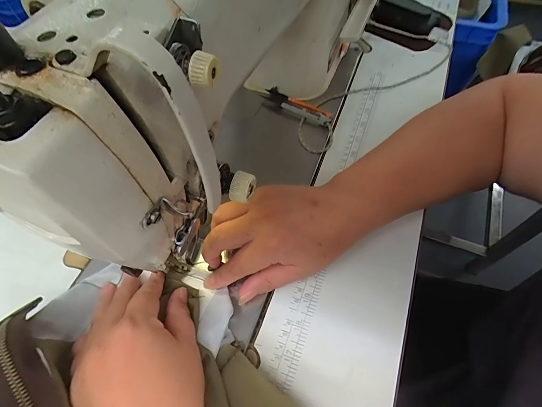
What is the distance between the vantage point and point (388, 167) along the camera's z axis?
0.935 ft

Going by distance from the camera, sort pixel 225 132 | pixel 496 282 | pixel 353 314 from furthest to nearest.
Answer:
pixel 496 282 → pixel 225 132 → pixel 353 314

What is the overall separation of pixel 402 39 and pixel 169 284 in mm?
465

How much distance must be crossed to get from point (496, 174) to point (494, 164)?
1.4 centimetres

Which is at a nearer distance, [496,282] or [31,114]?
[31,114]

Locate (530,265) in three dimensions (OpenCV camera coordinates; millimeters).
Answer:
(694, 167, 858)

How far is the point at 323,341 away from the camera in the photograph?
10.72 inches

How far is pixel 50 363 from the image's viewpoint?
0.220m

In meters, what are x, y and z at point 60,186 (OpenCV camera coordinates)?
(-0.077, -0.006, 0.118)

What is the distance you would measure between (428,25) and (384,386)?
489mm

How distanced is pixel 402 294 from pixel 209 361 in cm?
17.8

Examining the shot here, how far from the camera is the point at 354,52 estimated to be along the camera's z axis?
484 mm

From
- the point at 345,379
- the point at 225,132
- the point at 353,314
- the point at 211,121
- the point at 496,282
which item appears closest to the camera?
the point at 211,121

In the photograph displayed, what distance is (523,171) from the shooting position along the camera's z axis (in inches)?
12.17

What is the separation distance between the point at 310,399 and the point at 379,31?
0.471 metres

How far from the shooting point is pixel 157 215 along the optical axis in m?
0.167

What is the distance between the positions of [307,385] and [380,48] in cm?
45.6

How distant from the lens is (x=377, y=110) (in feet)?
1.369

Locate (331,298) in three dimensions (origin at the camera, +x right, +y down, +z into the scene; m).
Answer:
(0.056, 0.087, 0.295)

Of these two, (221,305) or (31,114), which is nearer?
(31,114)

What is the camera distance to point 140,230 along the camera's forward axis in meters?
0.163

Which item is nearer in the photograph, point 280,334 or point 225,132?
point 280,334

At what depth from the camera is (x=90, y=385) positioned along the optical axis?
20.6 cm
